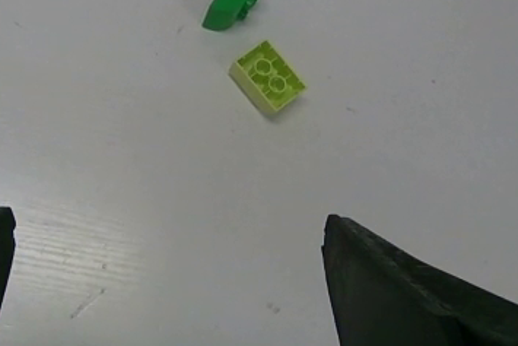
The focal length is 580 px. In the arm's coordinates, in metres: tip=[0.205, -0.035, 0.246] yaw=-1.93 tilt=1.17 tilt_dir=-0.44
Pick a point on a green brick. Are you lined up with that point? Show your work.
Green brick: at (261, 72)
Where the gripper would land, going straight down: (114, 287)
Gap right in the picture ≈ 0.100 m
Gap up in the picture ≈ 0.155 m
Picture right, in the arm's axes = (cos(yaw), sin(yaw)) = (cos(-1.93), sin(-1.93)) = (-0.352, -0.936)
Picture up, in the arm's axes = (-sin(yaw), cos(yaw)) = (0.936, -0.352)
Move = gap right · picture right + gap up · picture up = 0.100 · (-0.352, -0.936) + 0.155 · (0.936, -0.352) = (0.110, -0.148) m
New position = tip + move = (0.205, -0.035) + (0.110, -0.148) = (0.315, -0.183) m
Length of the move = √(0.110² + (-0.148)²) = 0.184 m
Lined up (within 0.02 m)? 0.184 ≥ 0.02, so no
